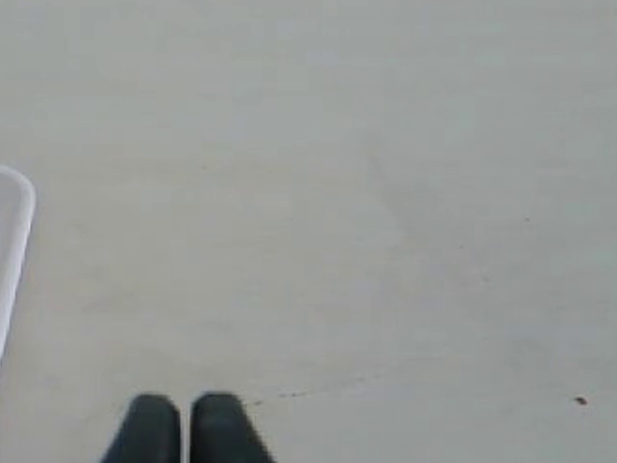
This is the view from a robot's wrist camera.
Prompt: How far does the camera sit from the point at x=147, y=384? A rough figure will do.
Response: 36 centimetres.

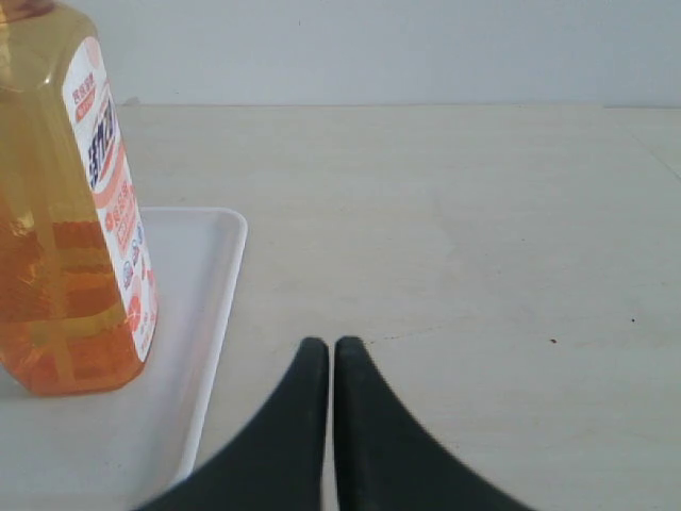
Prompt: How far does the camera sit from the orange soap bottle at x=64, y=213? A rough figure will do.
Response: 25 centimetres.

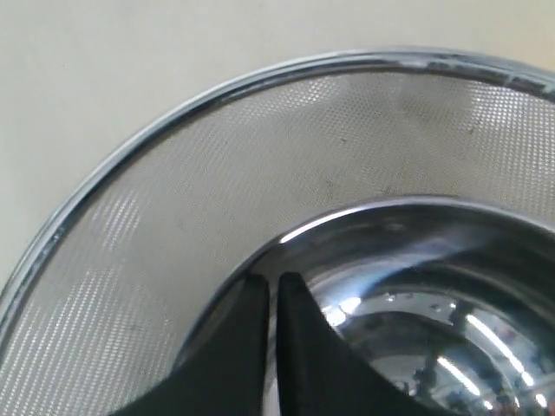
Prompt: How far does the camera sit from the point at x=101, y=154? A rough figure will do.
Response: 21 centimetres.

